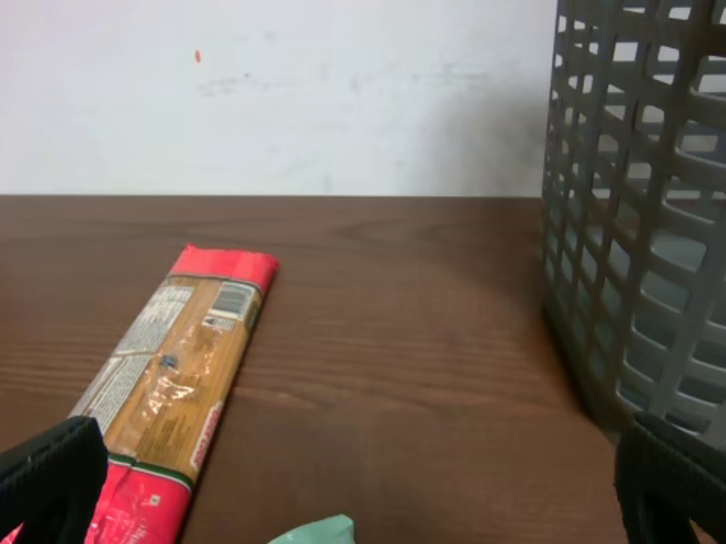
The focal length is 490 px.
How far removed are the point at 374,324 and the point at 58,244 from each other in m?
0.366

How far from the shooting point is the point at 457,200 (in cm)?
61.4

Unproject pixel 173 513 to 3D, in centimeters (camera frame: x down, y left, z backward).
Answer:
(12.1, 9.5, -23.9)

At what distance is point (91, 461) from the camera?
0.091m

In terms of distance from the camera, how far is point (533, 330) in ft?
1.298

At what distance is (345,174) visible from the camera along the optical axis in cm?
61.4

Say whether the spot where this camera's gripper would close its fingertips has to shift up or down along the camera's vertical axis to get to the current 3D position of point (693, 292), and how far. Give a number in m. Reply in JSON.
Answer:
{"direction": "up", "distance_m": 0.025}

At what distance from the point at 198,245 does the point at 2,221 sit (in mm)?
265

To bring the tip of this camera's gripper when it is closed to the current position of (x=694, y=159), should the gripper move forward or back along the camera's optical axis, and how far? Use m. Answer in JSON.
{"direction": "forward", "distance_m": 0.096}

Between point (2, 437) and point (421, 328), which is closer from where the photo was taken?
point (2, 437)

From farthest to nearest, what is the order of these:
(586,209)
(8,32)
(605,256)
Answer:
1. (8,32)
2. (586,209)
3. (605,256)

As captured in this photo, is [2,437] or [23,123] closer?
[2,437]

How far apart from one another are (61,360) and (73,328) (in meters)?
0.041

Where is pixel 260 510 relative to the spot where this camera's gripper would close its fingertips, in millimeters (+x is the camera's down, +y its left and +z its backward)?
(94, 49, -165)

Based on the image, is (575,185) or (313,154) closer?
(575,185)

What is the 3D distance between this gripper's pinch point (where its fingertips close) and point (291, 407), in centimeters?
23.8

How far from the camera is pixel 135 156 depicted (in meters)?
0.607

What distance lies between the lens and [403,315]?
41.2cm

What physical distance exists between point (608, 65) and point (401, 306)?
0.235 meters

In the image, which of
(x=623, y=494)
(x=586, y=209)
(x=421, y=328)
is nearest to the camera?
(x=623, y=494)

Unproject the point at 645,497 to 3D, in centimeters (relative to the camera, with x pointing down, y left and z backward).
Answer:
(3.4, -4.2, -7.5)

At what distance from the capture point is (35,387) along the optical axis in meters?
0.333

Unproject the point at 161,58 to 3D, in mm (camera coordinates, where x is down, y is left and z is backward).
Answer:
(-244, 231, -546)

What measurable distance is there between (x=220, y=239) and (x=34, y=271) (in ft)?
0.605

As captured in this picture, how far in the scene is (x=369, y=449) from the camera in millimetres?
295

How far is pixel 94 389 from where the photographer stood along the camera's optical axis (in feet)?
0.969

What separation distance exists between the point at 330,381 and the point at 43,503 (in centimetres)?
27.0
